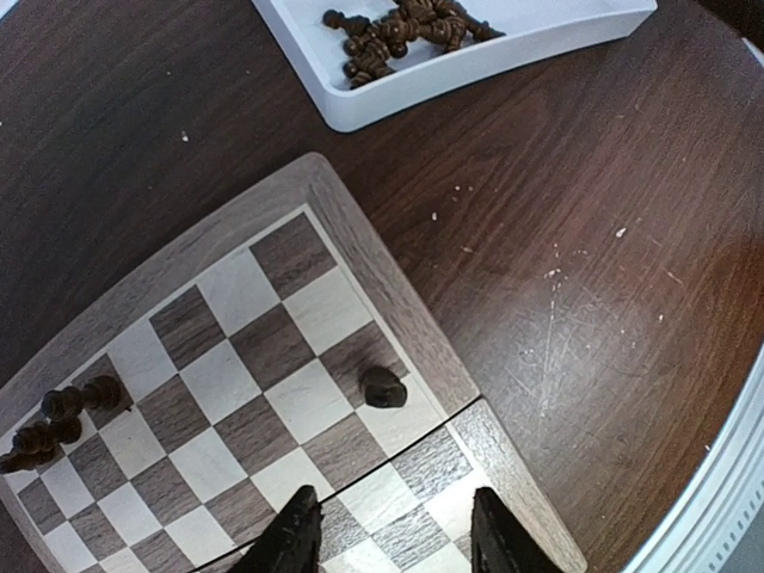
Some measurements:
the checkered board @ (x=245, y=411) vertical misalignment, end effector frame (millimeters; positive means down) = +31
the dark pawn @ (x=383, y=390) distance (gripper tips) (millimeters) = 54
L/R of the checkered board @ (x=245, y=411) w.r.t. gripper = left
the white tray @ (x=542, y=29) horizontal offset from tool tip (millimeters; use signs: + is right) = +84
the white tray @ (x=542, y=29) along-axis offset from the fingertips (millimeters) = 173
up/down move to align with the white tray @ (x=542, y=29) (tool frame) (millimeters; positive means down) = -152
